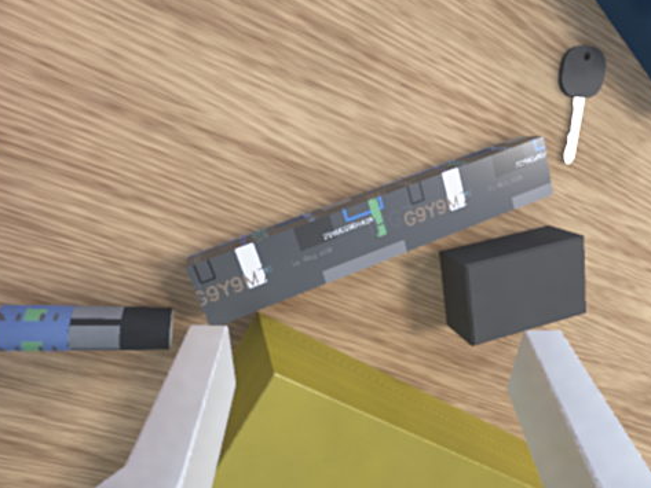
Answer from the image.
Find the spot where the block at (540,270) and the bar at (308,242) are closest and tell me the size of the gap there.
1.3cm
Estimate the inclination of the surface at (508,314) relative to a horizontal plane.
0°
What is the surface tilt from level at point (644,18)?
90°
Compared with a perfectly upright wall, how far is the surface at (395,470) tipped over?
90°
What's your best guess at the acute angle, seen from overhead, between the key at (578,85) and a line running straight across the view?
85°
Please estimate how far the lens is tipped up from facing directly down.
19°
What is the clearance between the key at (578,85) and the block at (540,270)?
3.4cm
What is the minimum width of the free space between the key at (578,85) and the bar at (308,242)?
2.1cm
